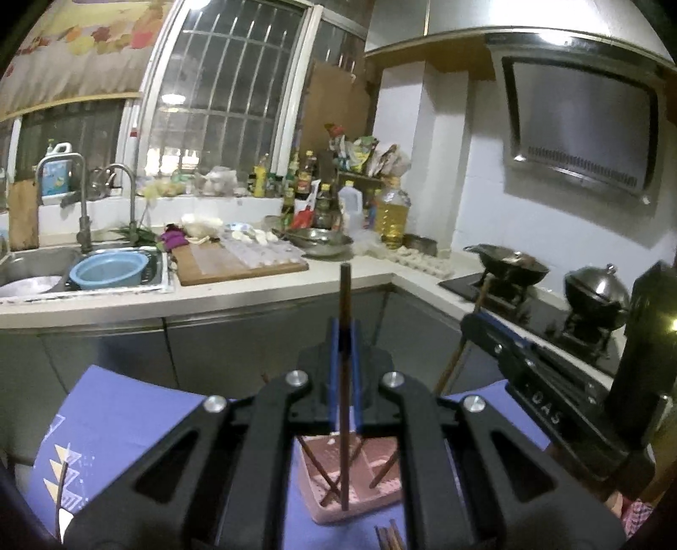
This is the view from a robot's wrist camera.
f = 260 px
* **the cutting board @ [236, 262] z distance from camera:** 70.0cm.
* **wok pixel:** [512, 262]
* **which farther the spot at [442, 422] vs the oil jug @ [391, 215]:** The oil jug @ [391, 215].
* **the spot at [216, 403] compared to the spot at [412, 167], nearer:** The spot at [216, 403].
